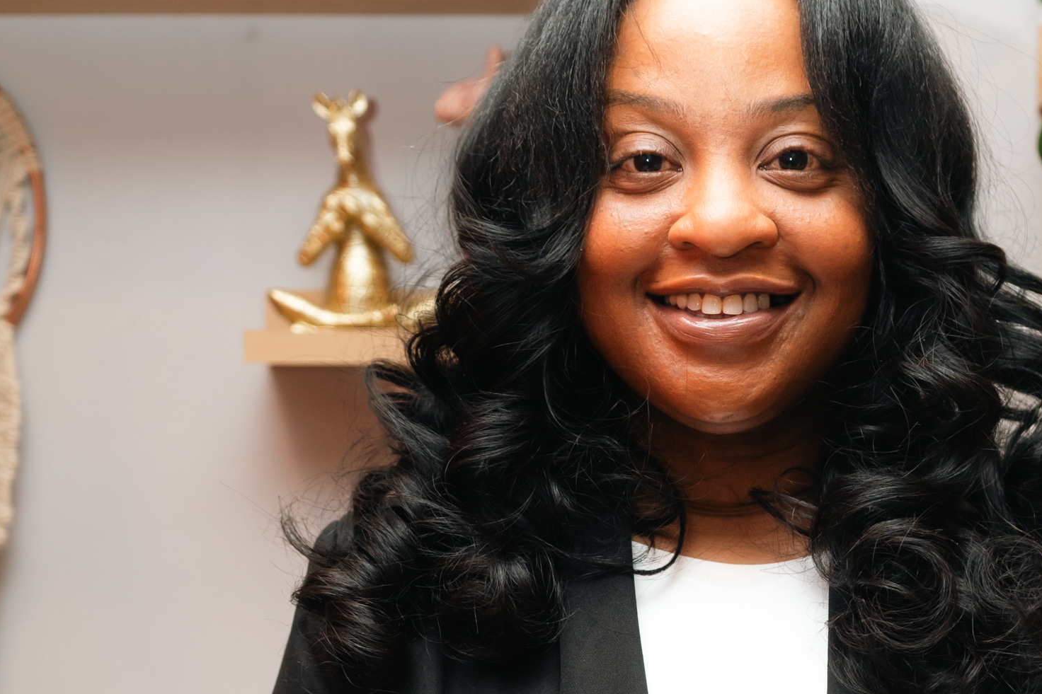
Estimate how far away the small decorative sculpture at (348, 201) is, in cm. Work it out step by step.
Endpoints: (360, 92), (327, 328)
Actual size ≈ 18.9 cm
Apparent size = √((360 − 327)² + (328 − 92)²) = 238 px
Focal length ≈ 2060 px
Distance from the camera = focal length × actual size / apparent size = 2060 × 18.9 / 238 = 163.6 cm
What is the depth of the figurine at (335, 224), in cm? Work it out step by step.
Endpoints: (336, 97), (346, 328)
Actual size ≈ 18.2 cm
Apparent size = √((346 − 336)² + (328 − 97)²) = 231 px
Distance from the camera = focal length × actual size / apparent size = 2060 × 18.2 / 231 = 162.3 cm
